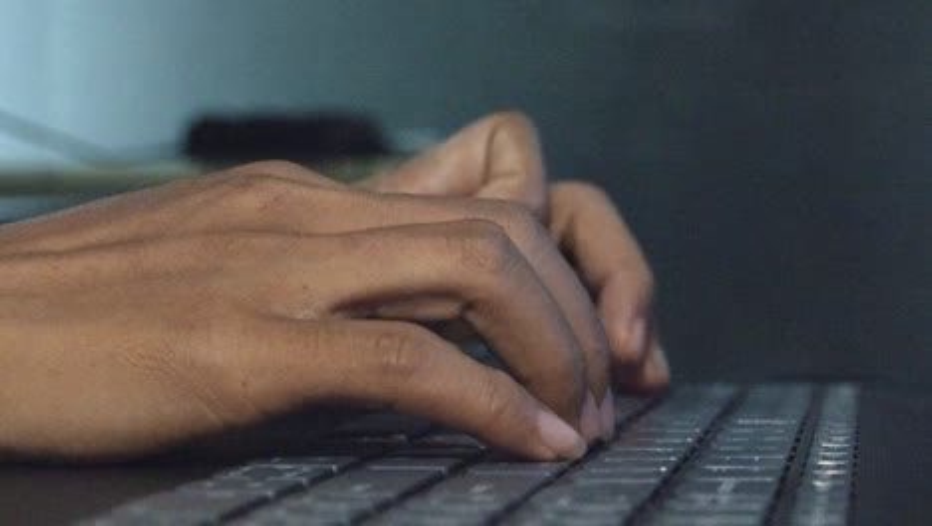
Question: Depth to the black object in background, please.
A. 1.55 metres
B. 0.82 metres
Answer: A

